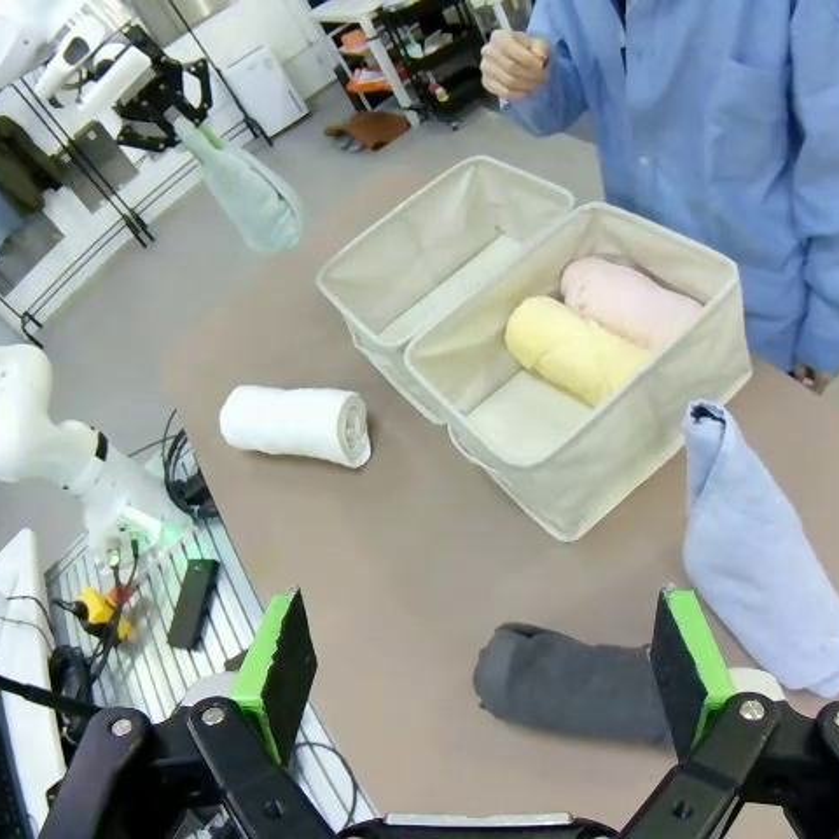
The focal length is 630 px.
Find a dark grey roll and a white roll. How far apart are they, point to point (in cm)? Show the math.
Dark grey roll: at (572, 682), depth ≈ 46.2 cm
White roll: at (296, 425), depth ≈ 73.8 cm
Gap in the image plane ≈ 35.0 cm
Depth gap = 73.8 - 46.2 = 27.6 cm
Total distance = sqrt(gap in the image plane^2 + depth gap^2) = sqrt(35.0^2 + 27.6^2) = 44.6 cm
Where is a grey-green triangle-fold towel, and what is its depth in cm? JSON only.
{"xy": [249, 187], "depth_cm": 63.0}
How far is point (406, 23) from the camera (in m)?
2.653
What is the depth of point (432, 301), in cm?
87.2
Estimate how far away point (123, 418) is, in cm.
261.2
